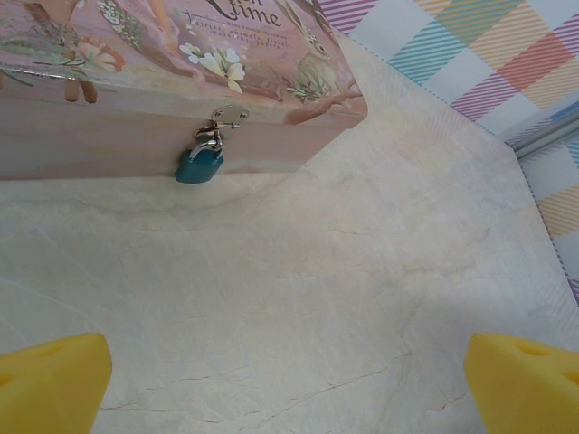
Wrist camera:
The depth of the pink picture box @ (136,54) is 15.7 cm.
The depth of the teal padlock @ (199,165) is 21.7 cm.
The depth of pixel (288,84) is 21.7 cm.
The depth of pixel (554,318) is 52.0 cm.
